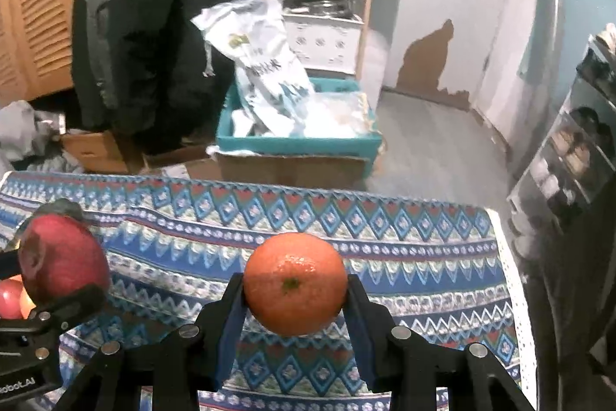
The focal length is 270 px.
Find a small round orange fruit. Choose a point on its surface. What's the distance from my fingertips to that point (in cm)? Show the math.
Where the fingertips would meet: at (296, 288), depth ≈ 12.9 cm
Small round orange fruit: at (294, 277), depth ≈ 9.1 cm
Ahead = object depth - fingertip depth = 9.1 - 12.9 = -3.8 cm
Right of the fingertips ≈ -0.1 cm
Down from the fingertips ≈ -1.5 cm
Distance = √(ahead² + right² + down²) = √((-3.8)² + (-0.1)² + (-1.5)²) = 4.1 cm
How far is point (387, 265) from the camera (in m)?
0.346
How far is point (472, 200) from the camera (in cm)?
94.8
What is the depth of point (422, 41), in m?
1.213
